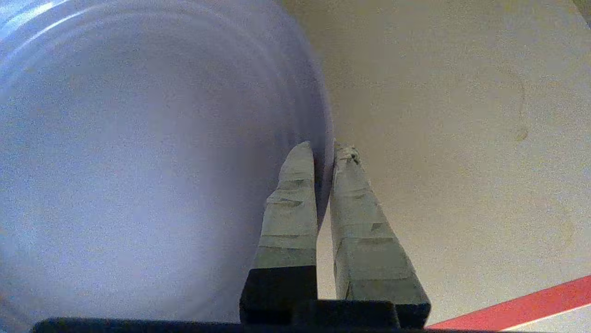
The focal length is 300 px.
the surface at column 198, row 90–the surface at column 265, row 148 distance - 54 millimetres
the surface at column 208, row 194–the surface at column 193, row 83 distance - 66 millimetres
the surface at column 182, row 114–the surface at column 214, row 49 distance - 42 millimetres
depth at the surface at column 265, row 148 - 158 millimetres
depth at the surface at column 208, row 194 - 159 millimetres
the surface at column 175, row 87 observed depth - 171 millimetres
the surface at column 182, row 114 camera depth - 167 millimetres
depth of the surface at column 214, row 49 - 172 millimetres
